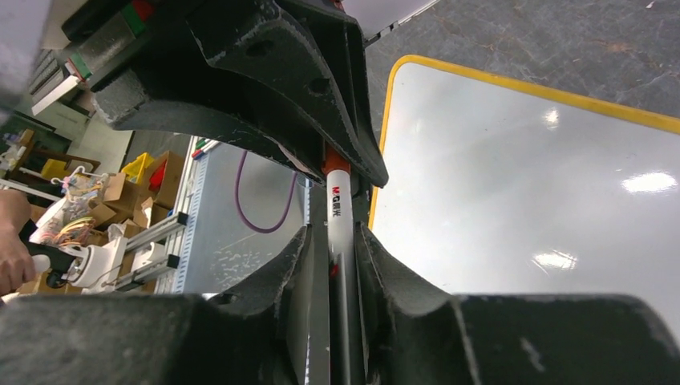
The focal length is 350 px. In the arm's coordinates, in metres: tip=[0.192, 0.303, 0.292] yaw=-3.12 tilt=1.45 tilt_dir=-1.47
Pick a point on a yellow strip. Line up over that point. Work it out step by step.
Yellow strip: pixel (645, 118)
Spot straight below the gripper: (497, 325)
Offset right in the image ≈ 0.130 m
Offset up in the image ≈ 0.054 m
Image right, in the arm's axes = (cos(yaw), sin(yaw)) = (cos(-3.12), sin(-3.12)) = (-1.000, -0.022)
Image up, in the arm's axes = (-sin(yaw), cos(yaw)) = (0.022, -1.000)
Move = offset right * image right + offset up * image up = 0.130 * (-1.000, -0.022) + 0.054 * (0.022, -1.000) = (-0.129, -0.057) m
Target = tip + move = (0.192, 0.303) + (-0.129, -0.057) = (0.063, 0.246) m
Distance to move = sqrt((-0.129)^2 + (-0.057)^2) = 0.141 m
Lined up already (within 0.02 m)? 0.141 >= 0.02, so no
